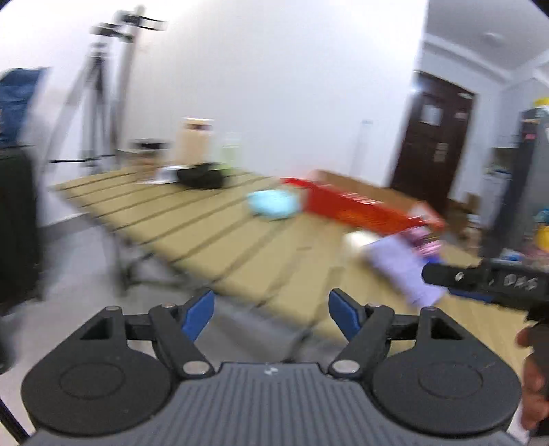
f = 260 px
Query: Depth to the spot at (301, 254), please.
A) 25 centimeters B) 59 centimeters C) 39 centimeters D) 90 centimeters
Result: C
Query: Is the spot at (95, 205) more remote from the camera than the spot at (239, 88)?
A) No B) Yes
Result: A
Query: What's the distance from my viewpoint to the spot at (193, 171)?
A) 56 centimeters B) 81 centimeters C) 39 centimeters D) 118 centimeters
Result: A
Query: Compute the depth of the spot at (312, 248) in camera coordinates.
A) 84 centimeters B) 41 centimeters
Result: B
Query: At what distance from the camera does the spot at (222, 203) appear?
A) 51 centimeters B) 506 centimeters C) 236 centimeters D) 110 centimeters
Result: A
